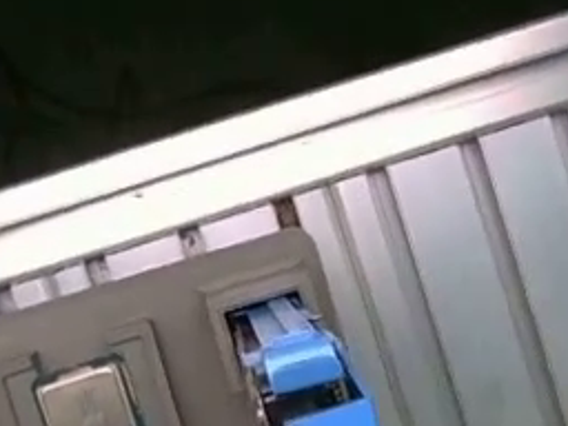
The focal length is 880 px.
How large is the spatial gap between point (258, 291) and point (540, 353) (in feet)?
0.402

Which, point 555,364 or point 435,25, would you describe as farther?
point 435,25

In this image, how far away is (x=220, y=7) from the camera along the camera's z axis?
1183mm

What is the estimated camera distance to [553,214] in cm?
36.7

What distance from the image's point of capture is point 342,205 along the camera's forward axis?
1.179 ft

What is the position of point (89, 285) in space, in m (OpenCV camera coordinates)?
(-0.078, 0.029, 0.350)

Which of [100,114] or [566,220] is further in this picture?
[100,114]

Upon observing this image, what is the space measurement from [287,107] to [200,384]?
116 mm

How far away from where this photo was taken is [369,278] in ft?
1.184

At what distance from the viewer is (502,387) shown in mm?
366

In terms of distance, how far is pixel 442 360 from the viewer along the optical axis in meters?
0.366

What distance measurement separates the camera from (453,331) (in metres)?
0.364

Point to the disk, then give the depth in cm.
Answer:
[309,422], 20.0 cm

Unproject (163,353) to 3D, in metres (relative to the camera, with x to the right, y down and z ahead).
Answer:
(-0.048, 0.055, 0.346)

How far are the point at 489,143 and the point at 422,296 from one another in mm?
68

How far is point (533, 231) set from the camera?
0.366m

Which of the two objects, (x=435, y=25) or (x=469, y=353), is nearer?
(x=469, y=353)

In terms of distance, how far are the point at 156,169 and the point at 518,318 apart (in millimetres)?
161
